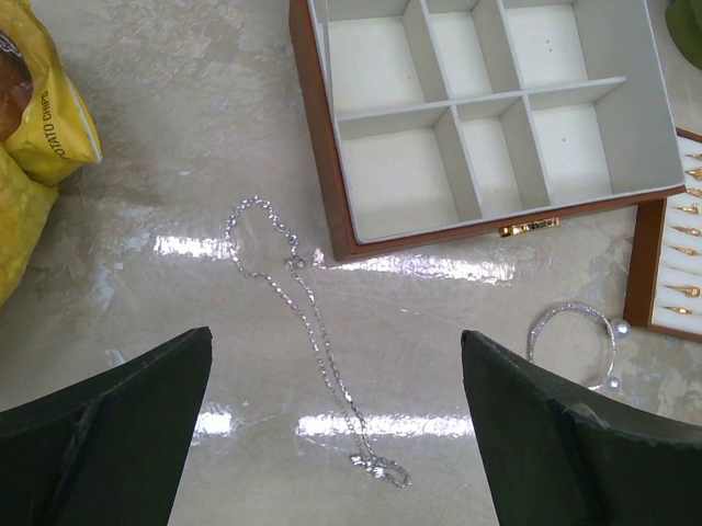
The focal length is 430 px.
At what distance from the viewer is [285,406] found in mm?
277

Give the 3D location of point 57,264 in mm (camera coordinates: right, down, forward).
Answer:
(-182, -1, 257)

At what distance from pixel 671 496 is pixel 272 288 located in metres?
0.247

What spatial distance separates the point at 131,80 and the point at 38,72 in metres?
0.085

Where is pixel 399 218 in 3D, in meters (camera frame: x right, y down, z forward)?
(0.029, -0.033, 0.297)

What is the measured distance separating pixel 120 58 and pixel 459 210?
9.64 inches

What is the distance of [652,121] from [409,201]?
173 mm

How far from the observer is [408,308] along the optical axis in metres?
0.297

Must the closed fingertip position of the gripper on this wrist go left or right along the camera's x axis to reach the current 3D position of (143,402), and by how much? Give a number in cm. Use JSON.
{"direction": "left", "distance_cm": 4.2}

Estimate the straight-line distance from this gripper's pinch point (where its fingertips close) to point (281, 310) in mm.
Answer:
139

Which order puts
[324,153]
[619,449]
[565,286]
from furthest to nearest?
1. [565,286]
2. [324,153]
3. [619,449]

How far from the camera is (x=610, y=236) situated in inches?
13.09

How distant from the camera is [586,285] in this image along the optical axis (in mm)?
325

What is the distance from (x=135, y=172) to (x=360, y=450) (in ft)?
0.762

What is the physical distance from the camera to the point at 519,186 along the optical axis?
31.1 cm

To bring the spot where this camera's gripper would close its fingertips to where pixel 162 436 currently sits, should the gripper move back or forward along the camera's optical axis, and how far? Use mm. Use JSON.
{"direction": "back", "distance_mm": 39}

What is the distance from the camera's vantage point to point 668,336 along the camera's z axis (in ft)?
1.104

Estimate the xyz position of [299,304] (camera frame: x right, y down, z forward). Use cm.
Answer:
(-3.8, 2.5, 28.3)

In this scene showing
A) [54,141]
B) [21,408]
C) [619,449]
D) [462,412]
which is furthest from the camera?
[462,412]

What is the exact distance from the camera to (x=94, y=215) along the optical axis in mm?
263

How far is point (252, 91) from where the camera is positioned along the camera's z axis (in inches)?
11.29

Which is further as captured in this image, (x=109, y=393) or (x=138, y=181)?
(x=138, y=181)

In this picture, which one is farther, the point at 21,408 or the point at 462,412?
the point at 462,412

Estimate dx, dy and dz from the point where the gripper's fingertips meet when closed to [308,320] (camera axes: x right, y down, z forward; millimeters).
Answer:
(-24, 11, 135)

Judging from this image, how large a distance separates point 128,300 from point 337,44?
0.721 feet

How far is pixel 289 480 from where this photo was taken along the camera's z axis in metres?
0.274
